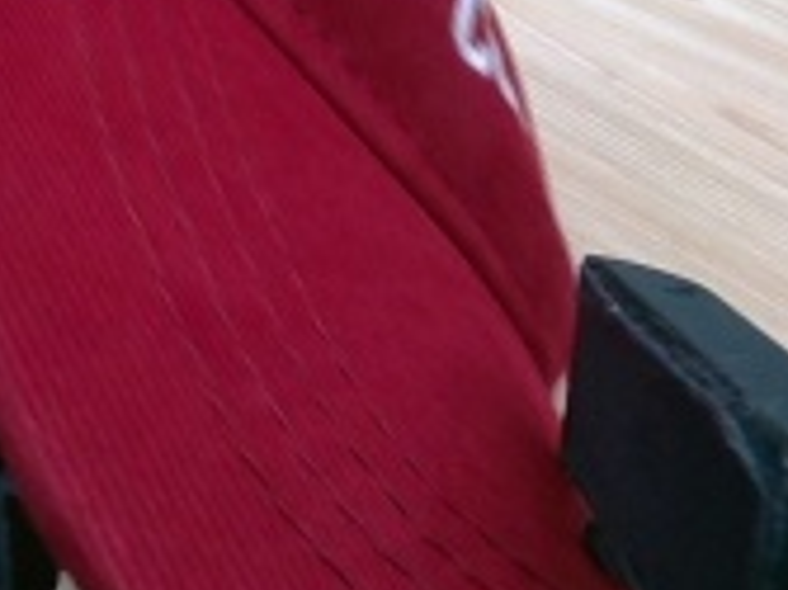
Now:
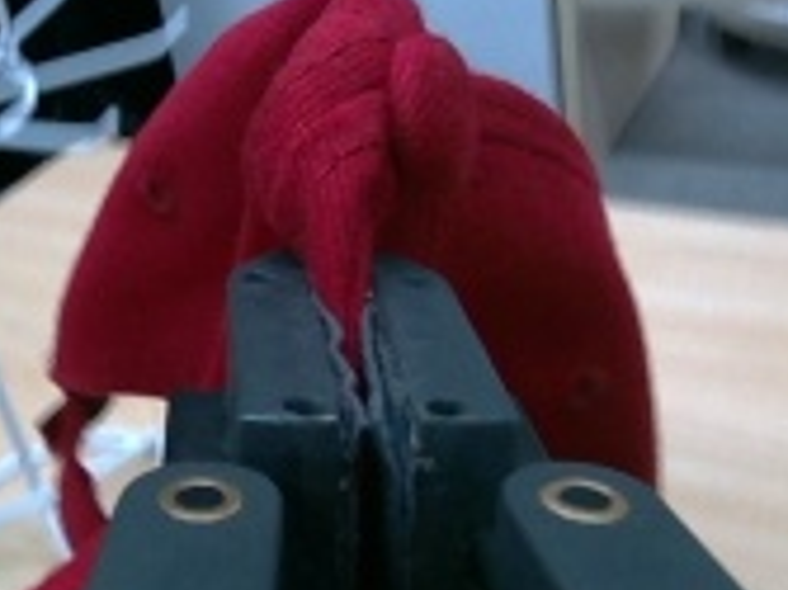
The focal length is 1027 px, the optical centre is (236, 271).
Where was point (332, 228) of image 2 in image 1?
moved
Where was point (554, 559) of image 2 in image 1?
on the gripper
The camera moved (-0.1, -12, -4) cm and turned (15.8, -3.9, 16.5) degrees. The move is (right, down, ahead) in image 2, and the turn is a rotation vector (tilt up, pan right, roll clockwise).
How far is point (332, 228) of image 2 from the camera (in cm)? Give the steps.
Match in image 1: it moved, so can't triangulate
Depth by eye: about 11.0 cm
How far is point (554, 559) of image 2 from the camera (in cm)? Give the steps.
Match in image 1: it moves with the camera, so can't triangulate
Depth by eye: about 6.4 cm
